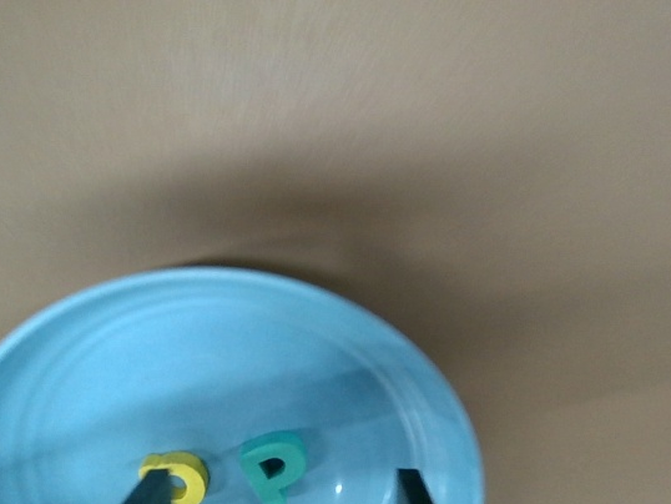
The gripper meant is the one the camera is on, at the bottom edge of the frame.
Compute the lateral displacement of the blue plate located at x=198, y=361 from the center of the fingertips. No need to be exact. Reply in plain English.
33 mm to the left, roughly.
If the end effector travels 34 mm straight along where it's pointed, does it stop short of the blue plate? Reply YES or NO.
NO
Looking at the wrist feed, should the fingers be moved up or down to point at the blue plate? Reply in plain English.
Up, in the image.
